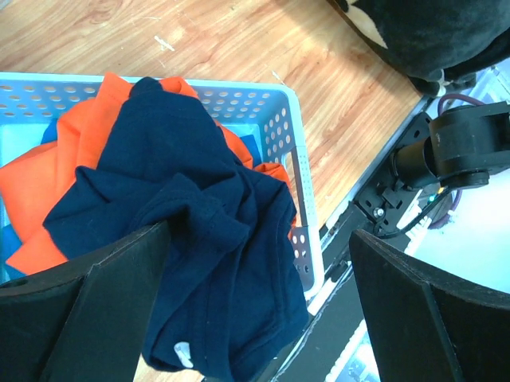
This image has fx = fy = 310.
Input: If we cropped this photo down to only its left half, would the part of the fabric located at (36, 179) still be in it?
Output: yes
Input: Which side of the photo is the fabric located at (36, 179) not on, left or right?
Output: right
